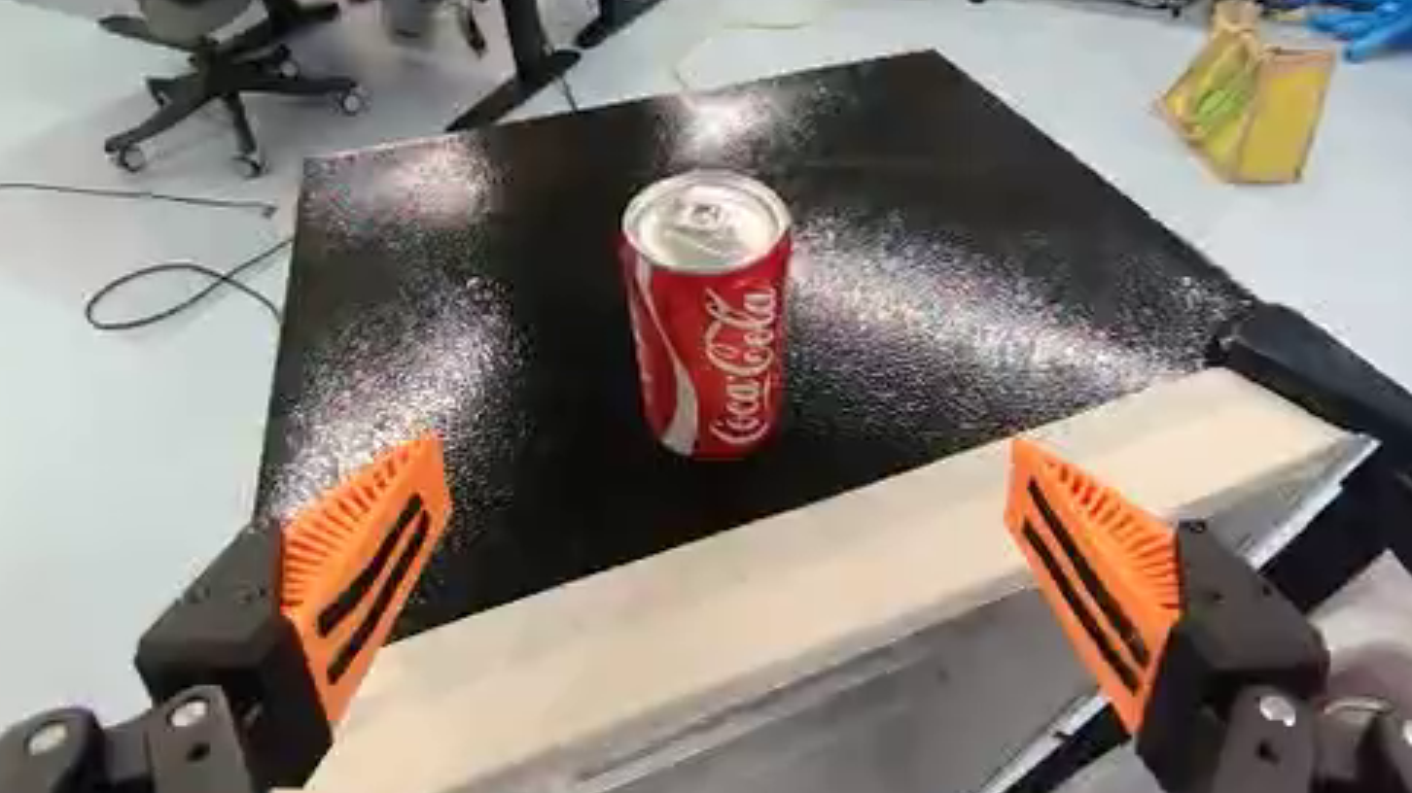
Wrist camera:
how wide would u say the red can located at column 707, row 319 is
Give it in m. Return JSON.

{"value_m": 0.054}

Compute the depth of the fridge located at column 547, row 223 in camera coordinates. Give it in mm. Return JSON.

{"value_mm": 398}

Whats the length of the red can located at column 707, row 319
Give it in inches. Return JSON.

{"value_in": 4.5}

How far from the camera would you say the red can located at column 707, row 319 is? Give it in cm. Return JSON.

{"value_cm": 23.0}

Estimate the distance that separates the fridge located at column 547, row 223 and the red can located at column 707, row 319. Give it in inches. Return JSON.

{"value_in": 7.9}

